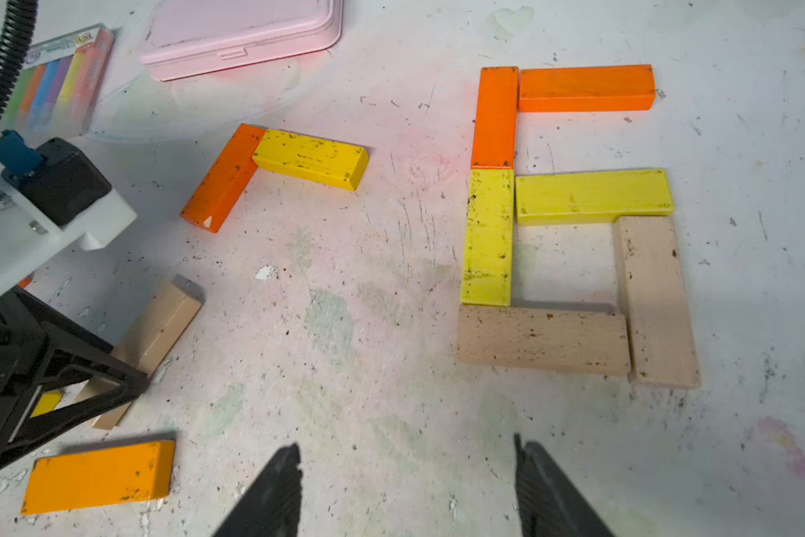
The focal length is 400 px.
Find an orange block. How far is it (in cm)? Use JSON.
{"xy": [587, 87], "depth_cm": 28.6}
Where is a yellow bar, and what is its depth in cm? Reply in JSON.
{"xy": [488, 247], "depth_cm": 24.8}
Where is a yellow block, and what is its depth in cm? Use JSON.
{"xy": [571, 198], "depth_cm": 25.2}
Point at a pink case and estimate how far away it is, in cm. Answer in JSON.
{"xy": [271, 16], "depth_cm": 36.9}
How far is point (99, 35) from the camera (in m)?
0.45
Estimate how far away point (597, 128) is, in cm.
28.7
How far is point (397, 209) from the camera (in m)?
0.29
